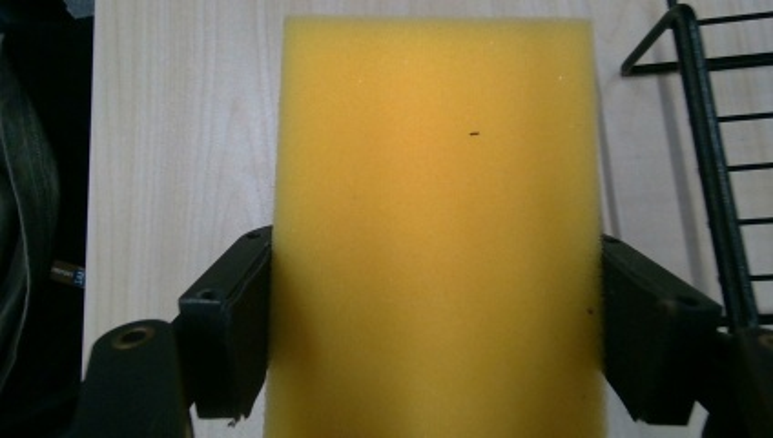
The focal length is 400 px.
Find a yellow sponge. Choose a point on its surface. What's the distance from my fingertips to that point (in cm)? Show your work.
Where the fingertips would meet: pixel (417, 241), depth ~ 11.2 cm
Yellow sponge: pixel (436, 314), depth ~ 7.9 cm
Forward = object depth - fingertip depth = 7.9 - 11.2 = -3.3 cm
Right of the fingertips ~ 0.1 cm
Down from the fingertips ~ 1.3 cm
Distance = sqrt(forward**2 + right**2 + down**2) = sqrt((-3.3)**2 + 0.1**2 + 1.3**2) = 3.5 cm
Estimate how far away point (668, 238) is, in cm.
15.9
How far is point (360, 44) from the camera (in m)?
0.08
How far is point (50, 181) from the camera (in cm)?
28.1
